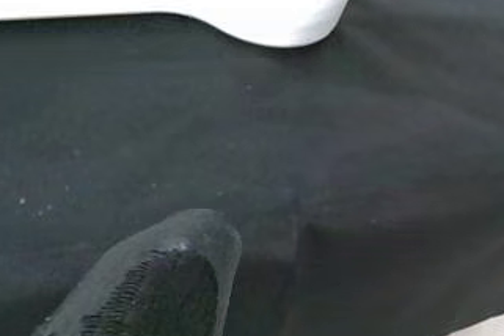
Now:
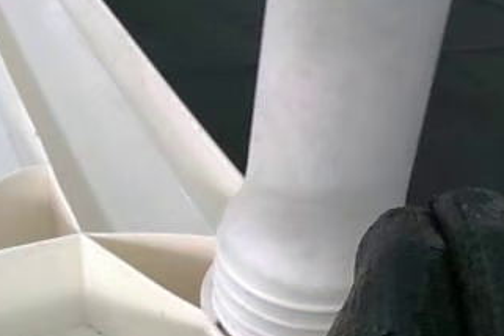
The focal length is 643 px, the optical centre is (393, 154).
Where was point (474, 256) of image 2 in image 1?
on the gripper
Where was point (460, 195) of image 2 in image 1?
on the gripper
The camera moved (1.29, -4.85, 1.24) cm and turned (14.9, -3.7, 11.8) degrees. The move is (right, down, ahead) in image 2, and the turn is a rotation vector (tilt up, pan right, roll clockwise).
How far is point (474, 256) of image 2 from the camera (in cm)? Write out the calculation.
Same point in image 1: it moves with the camera, so can't triangulate
Depth by eye ≈ 7.3 cm
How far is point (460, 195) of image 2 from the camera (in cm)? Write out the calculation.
Same point in image 1: it moves with the camera, so can't triangulate
Depth by eye ≈ 9.0 cm
